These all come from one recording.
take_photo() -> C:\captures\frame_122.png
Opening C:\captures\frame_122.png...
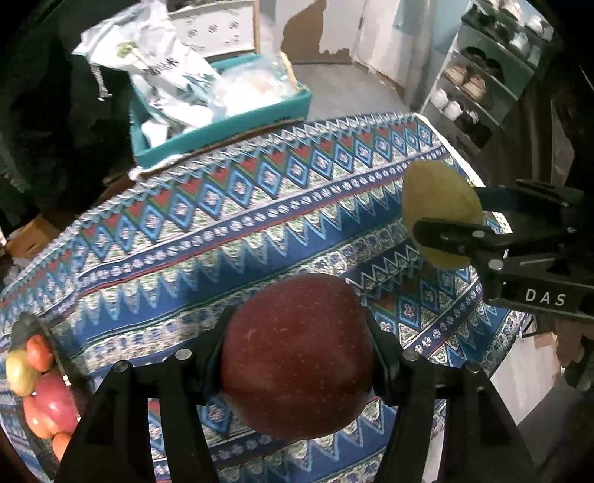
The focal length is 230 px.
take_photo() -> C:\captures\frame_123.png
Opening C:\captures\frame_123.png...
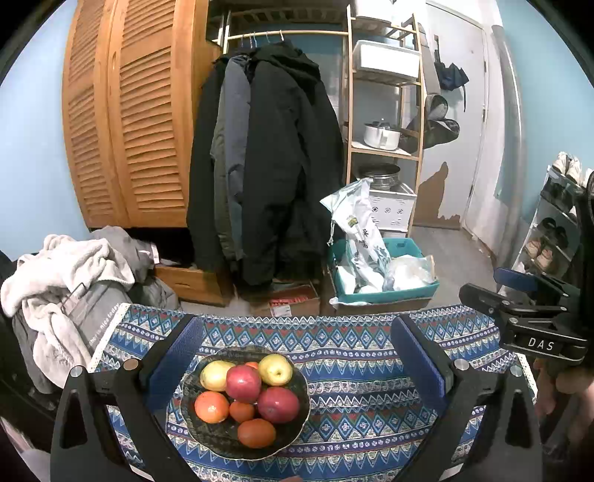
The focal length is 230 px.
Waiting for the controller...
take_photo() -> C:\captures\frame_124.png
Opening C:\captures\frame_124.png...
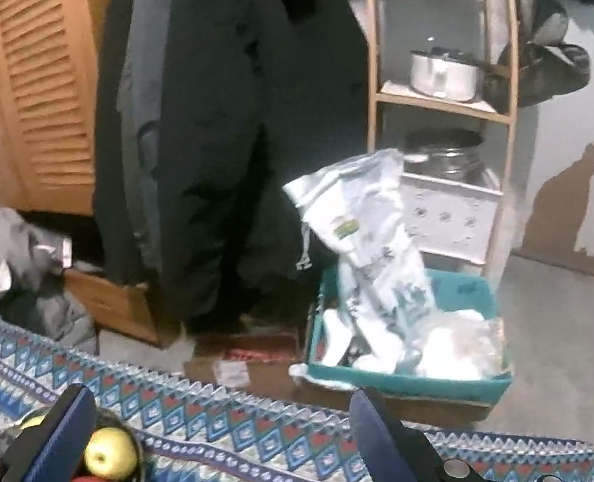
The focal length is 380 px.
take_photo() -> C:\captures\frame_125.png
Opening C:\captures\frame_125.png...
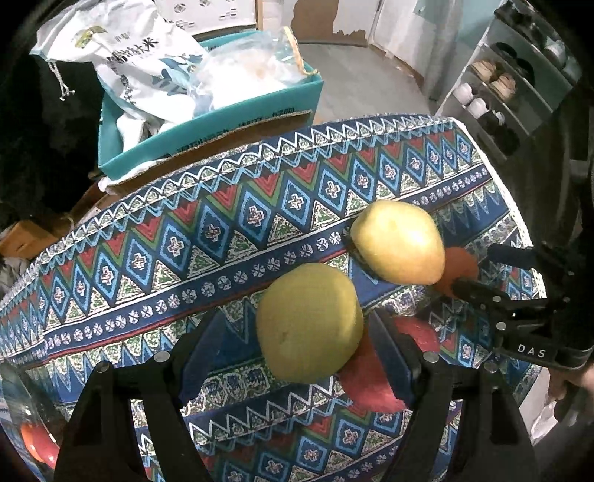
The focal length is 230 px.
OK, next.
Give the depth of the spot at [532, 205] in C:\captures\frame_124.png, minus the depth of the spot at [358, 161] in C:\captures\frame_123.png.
39.4 cm
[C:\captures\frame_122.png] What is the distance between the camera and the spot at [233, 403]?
~7.2 cm
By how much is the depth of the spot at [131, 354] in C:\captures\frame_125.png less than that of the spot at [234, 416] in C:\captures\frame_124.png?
28.6 cm
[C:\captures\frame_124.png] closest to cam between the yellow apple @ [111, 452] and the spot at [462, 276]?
The yellow apple @ [111, 452]
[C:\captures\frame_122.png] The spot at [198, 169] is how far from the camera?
~23.6 cm
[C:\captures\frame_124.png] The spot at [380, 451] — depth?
~8.8 cm
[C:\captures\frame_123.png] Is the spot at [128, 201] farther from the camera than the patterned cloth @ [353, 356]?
Yes
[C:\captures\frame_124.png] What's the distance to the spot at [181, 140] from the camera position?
~55.1 cm
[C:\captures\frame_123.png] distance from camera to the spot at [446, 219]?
~165.6 cm
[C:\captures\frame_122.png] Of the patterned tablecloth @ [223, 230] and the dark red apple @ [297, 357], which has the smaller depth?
The dark red apple
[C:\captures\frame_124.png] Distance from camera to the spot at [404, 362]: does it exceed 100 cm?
No
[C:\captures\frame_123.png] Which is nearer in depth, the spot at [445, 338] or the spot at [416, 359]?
The spot at [416, 359]
